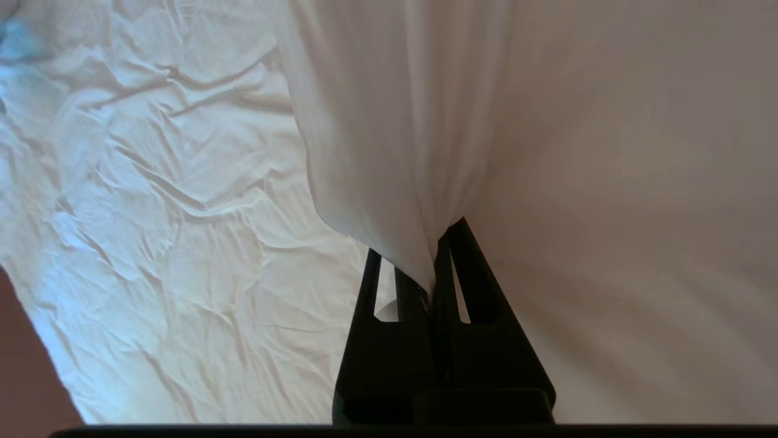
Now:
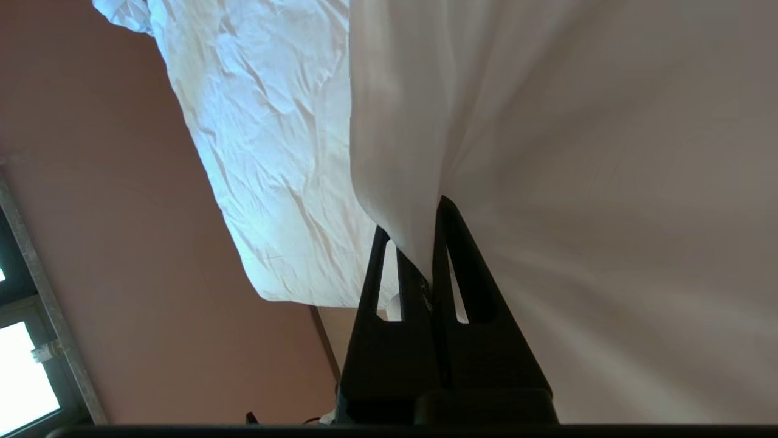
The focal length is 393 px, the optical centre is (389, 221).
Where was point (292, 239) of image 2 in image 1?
[152, 405]
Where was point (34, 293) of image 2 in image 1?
out of view
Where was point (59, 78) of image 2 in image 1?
out of view
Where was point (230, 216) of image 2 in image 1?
[78, 395]
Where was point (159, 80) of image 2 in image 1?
out of view
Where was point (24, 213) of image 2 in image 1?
out of view
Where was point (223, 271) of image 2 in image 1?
out of view
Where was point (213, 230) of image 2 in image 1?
[62, 410]
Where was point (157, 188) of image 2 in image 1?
out of view
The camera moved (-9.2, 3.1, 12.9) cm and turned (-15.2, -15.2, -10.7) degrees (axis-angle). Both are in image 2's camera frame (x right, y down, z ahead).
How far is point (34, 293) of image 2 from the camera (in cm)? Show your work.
In image 1: out of view, so can't triangulate
Estimated depth ≈ 156.3 cm
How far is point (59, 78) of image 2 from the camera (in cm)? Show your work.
In image 1: out of view, so can't triangulate
Estimated depth ≈ 171.3 cm
